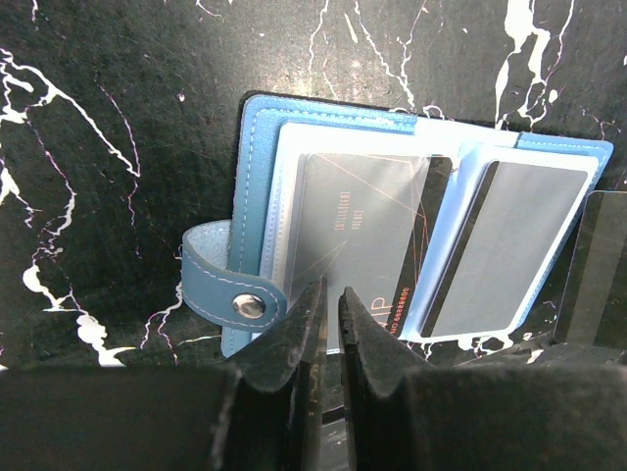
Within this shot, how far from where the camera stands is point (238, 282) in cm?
12.2

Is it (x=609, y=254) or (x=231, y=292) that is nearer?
(x=231, y=292)

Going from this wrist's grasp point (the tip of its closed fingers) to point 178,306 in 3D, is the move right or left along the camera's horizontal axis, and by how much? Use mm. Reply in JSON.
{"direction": "left", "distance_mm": 55}

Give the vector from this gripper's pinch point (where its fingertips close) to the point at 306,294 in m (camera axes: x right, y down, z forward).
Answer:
(-0.008, -0.001, -0.020)

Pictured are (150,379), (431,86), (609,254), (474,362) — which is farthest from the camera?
(474,362)

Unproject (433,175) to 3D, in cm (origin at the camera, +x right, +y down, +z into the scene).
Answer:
(4.3, -2.1, 14.9)

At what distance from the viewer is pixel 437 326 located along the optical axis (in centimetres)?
18.9

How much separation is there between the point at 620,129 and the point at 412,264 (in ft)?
0.370

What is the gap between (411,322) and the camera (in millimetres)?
183

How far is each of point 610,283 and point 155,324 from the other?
7.79 inches

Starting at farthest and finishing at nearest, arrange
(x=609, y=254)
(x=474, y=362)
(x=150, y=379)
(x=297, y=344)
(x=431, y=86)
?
(x=474, y=362)
(x=609, y=254)
(x=431, y=86)
(x=297, y=344)
(x=150, y=379)

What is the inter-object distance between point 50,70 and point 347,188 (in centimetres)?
8.8

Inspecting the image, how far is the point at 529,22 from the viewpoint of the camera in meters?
0.140

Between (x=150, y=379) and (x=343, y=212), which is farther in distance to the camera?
(x=343, y=212)

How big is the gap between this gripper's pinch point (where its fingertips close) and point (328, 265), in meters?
0.010

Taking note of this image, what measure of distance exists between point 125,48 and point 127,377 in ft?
0.336

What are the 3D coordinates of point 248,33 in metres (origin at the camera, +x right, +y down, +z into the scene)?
(-0.018, -0.055, 0.117)

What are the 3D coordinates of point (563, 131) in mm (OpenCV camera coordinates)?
(104, -43, 169)

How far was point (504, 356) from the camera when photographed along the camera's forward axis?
24.1cm

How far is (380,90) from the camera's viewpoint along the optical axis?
0.137 meters

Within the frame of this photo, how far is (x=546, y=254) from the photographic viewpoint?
187 mm

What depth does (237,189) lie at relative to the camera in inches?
5.32

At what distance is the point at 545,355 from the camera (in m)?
0.261

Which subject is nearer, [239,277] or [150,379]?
[150,379]

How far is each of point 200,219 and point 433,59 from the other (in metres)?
0.093

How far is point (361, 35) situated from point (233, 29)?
0.123ft

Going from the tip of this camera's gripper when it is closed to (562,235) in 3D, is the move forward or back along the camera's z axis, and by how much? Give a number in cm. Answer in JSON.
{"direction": "forward", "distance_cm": 3.5}
